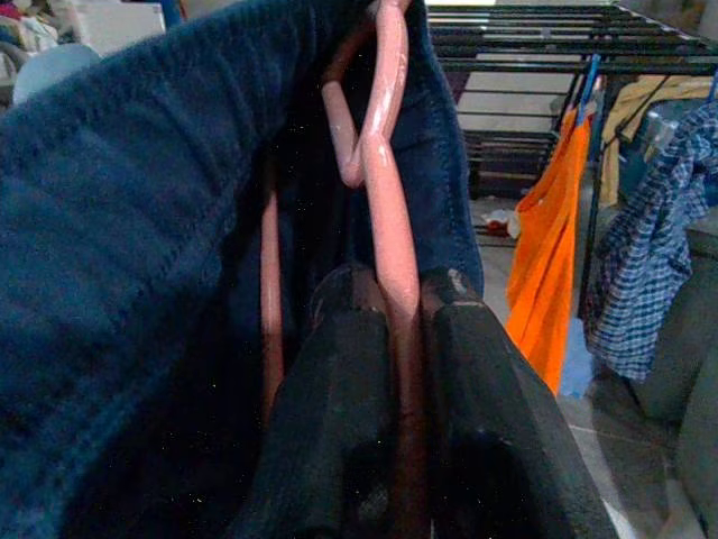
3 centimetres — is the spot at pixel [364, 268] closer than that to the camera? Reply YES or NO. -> NO
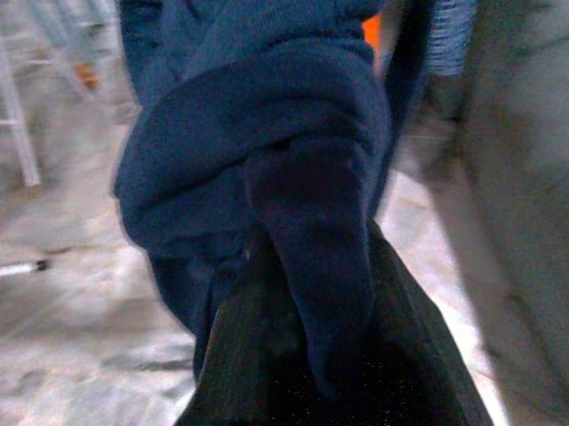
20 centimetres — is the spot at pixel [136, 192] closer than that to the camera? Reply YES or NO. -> YES
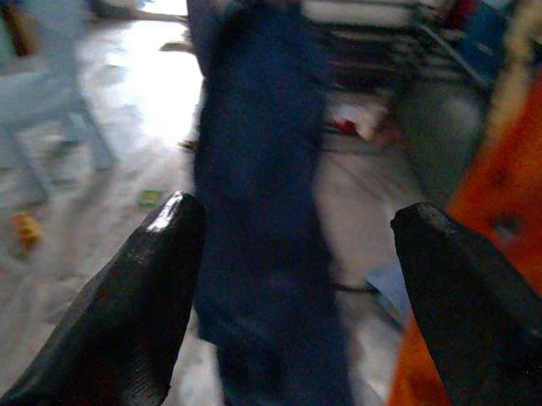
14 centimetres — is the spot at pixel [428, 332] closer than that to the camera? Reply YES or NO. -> YES
